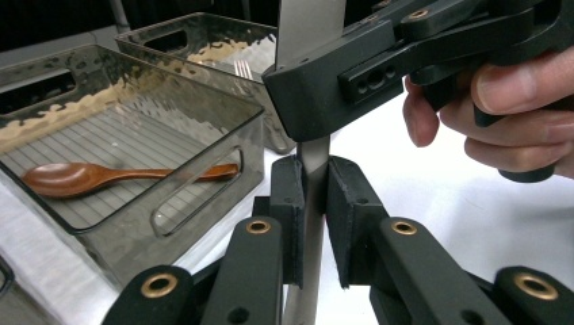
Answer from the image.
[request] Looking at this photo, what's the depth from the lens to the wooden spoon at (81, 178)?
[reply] Roughly 0.257 m.
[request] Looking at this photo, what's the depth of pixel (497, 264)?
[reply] Roughly 0.222 m.
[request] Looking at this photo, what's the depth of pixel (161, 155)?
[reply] Roughly 0.307 m.
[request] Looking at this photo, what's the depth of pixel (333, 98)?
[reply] Roughly 0.105 m.
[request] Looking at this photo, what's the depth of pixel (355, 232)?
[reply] Roughly 0.077 m.
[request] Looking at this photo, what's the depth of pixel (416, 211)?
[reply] Roughly 0.258 m.
